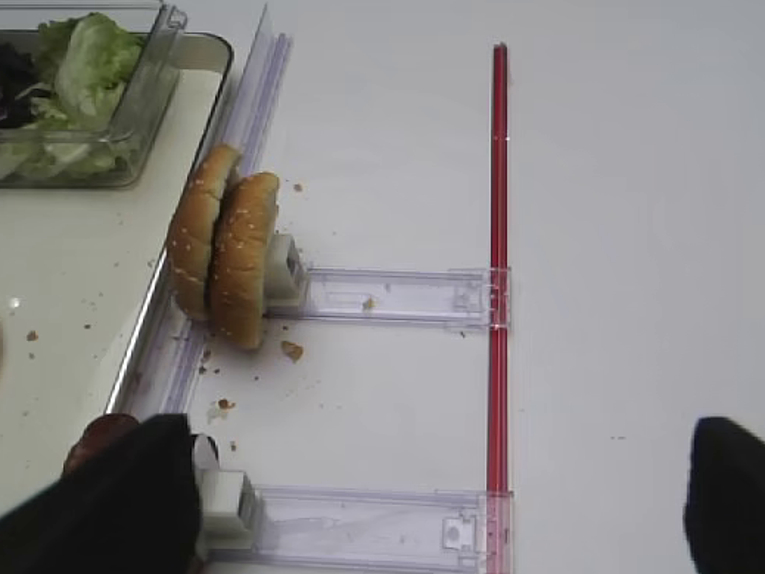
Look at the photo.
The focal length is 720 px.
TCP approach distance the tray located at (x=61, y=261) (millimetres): 296
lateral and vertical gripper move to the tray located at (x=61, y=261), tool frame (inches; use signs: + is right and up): -8.6, -2.9
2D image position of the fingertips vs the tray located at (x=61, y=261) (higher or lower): lower
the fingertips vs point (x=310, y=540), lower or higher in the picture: higher
